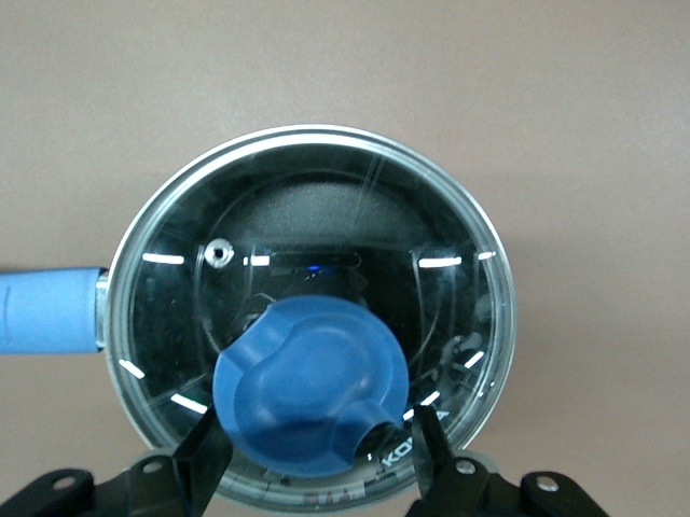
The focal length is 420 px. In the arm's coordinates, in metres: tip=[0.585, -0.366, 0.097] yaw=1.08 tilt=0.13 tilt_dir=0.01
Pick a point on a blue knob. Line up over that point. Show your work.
Blue knob: pixel (315, 374)
Where the gripper would land: (322, 421)
Gap right in the image ≈ -0.001 m
Gap up in the image ≈ 0.036 m
Image right, in the arm's axes = (cos(yaw), sin(yaw)) = (cos(1.08), sin(1.08)) = (0.471, 0.882)
Image up, in the arm's axes = (-sin(yaw), cos(yaw)) = (-0.882, 0.471)
Move = gap right · image right + gap up · image up = -0.001 · (0.471, 0.882) + 0.036 · (-0.882, 0.471) = (-0.032, 0.016) m
New position = tip + move = (0.585, -0.366) + (-0.032, 0.016) = (0.553, -0.350) m
Distance to move = √((-0.032)² + 0.016²) = 0.036 m
Lined up already (within 0.02 m)? 0.036 ≥ 0.02, so no
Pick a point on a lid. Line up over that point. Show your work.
Lid: pixel (288, 214)
Where the gripper would land: (322, 421)
Gap right in the image ≈ -0.012 m
Gap up in the image ≈ 0.079 m
Image right, in the arm's axes = (cos(yaw), sin(yaw)) = (cos(1.08), sin(1.08)) = (0.471, 0.882)
Image up, in the arm's axes = (-sin(yaw), cos(yaw)) = (-0.882, 0.471)
Move = gap right · image right + gap up · image up = -0.012 · (0.471, 0.882) + 0.079 · (-0.882, 0.471) = (-0.075, 0.027) m
New position = tip + move = (0.585, -0.366) + (-0.075, 0.027) = (0.510, -0.339) m
Distance to move = √((-0.075)² + 0.027²) = 0.080 m
Lined up already (within 0.02 m)? 0.080 ≥ 0.02, so no
